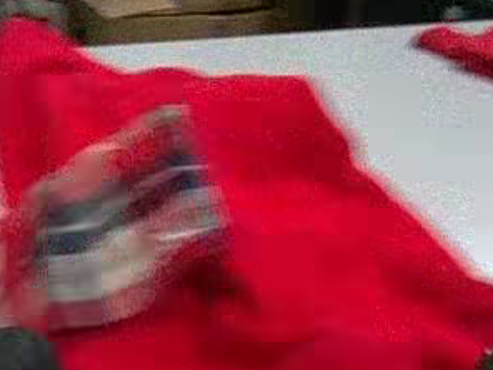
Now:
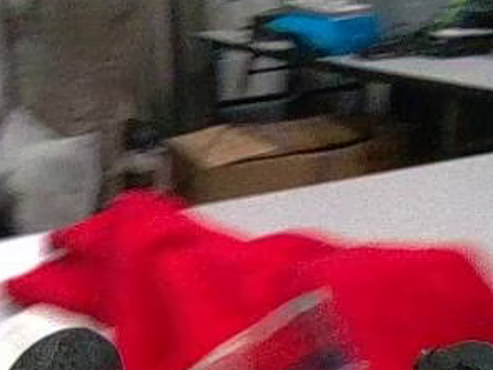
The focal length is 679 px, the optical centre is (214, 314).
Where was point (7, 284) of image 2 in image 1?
out of view
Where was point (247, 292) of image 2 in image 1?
[120, 110]
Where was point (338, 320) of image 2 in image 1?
[192, 128]
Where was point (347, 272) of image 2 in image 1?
[205, 91]
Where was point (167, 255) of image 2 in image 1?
[49, 75]
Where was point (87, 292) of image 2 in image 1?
out of view
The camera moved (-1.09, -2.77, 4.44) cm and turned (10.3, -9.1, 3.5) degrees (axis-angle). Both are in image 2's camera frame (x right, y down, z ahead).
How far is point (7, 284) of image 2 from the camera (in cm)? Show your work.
In image 1: out of view, so can't triangulate
Depth by eye ≈ 47.4 cm
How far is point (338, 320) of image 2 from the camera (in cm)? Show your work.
In image 1: (192, 128)
Lens distortion: small
Corrected for the turn = (192, 128) rotated by (-10.3, 9.1, -3.5) degrees = (292, 252)
Disparity in y = 252 − 320 = -68 px
Pixels from centre = 252 − 314 = -62 px
Depth = (focal length × move down − pixels from centre × move ahead) / disparity = (679 × (-2.77) − (-62) × 4.44) / (-68) = (-1880.83 − (-275.28)) / (-68) = -1605.55 / (-68) = 23.6 cm
